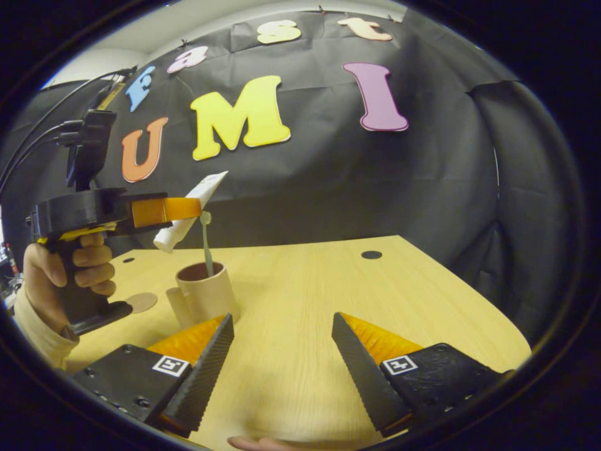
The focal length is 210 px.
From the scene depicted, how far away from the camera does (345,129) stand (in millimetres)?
497

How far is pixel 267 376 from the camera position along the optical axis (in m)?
0.16

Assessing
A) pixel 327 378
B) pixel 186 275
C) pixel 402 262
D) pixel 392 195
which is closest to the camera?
pixel 327 378

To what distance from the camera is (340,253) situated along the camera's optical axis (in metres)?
0.52

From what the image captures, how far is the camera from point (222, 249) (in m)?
0.63

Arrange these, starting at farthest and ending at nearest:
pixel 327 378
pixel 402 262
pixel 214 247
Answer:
pixel 214 247
pixel 402 262
pixel 327 378

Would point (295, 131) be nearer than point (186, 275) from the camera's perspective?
No

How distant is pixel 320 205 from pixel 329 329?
412mm

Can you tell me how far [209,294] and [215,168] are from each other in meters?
0.49

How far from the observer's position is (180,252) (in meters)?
0.63

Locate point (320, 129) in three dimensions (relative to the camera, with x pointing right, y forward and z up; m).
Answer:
(0.061, 0.507, 0.309)

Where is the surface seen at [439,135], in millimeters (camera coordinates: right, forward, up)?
(464, 468, 333)

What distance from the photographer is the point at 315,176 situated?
553 millimetres

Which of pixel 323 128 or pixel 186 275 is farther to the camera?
pixel 323 128

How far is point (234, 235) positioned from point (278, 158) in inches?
12.35

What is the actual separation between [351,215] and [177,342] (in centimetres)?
57.0

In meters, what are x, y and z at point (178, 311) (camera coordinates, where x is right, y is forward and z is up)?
(-0.153, 0.197, -0.125)

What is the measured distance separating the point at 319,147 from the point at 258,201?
0.837 feet

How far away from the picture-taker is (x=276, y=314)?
29.0cm

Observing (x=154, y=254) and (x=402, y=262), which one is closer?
(x=402, y=262)

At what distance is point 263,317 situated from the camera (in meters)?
0.28

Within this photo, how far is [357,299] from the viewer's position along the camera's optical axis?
0.31 meters

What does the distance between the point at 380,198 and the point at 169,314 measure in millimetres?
624
